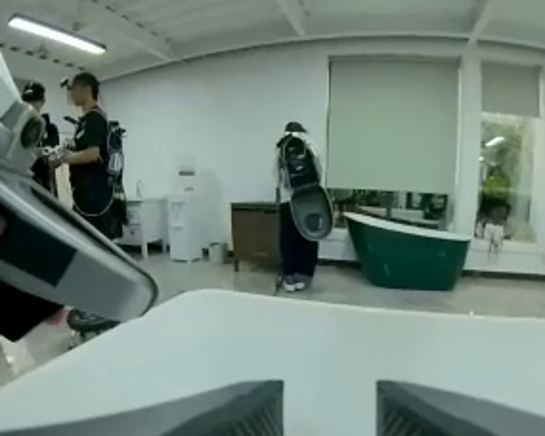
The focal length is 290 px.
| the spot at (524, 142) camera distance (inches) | 95 |
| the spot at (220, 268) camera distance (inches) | 126 |
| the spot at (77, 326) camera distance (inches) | 54 |
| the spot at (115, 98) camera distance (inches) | 167 |
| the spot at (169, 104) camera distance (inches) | 153 |
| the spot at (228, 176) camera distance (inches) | 143 |
